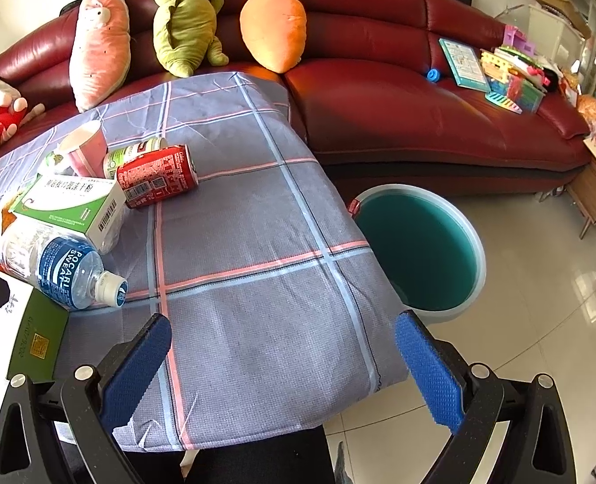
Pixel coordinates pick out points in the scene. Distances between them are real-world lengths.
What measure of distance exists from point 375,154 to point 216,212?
503mm

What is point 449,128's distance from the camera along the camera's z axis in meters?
0.654

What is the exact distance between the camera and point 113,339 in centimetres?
20.0

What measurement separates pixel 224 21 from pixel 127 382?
110.4 cm

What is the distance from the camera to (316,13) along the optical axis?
81.1 centimetres

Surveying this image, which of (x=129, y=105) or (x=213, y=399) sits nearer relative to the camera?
(x=213, y=399)

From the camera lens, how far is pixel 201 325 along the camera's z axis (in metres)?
0.219

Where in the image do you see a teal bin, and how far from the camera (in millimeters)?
(420, 246), 482 millimeters

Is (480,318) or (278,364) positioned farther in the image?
(480,318)

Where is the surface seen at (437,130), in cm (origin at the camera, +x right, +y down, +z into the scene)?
(39.4, -31.0, 64.7)

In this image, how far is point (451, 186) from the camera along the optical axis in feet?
2.718

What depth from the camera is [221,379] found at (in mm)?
194

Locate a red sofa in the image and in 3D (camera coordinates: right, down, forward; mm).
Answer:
(420, 95), at (390, -455, 704)

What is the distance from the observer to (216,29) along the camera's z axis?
737mm

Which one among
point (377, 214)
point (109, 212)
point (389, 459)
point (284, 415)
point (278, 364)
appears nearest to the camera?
point (284, 415)

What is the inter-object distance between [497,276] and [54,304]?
1.204m

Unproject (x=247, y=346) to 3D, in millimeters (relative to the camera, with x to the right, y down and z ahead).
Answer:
(-41, 87, 212)

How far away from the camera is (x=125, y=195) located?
26.4 cm

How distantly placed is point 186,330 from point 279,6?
3.319 feet
